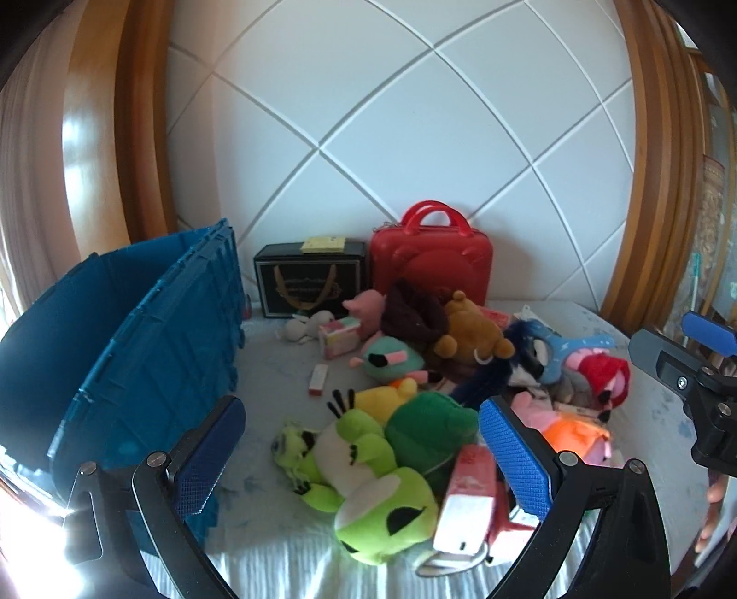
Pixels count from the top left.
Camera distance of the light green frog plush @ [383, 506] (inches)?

I'd estimate 9.7 in.

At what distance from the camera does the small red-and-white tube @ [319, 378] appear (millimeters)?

Looks like 550 mm.

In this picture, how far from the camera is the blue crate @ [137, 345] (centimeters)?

The blue crate @ [137, 345] sits about 19.2 cm away.

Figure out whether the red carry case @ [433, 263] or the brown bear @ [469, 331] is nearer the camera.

It looks like the brown bear is nearer.

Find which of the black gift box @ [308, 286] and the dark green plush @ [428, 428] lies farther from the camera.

My answer is the black gift box.

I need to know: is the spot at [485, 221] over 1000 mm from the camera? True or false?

False.

